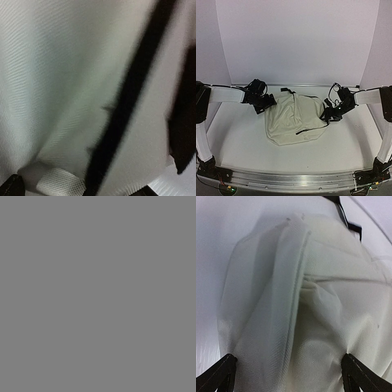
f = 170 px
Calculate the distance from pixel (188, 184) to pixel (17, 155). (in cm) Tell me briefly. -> About 10.8 cm, straight-line.
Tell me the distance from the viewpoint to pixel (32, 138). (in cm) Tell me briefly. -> About 8.3 cm.
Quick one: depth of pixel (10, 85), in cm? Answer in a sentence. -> The camera is 7.7 cm from pixel (10, 85).
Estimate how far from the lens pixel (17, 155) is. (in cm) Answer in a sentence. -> It's roughly 8.6 cm from the lens.
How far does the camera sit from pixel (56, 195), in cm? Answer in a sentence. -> I'd say 9.0 cm.
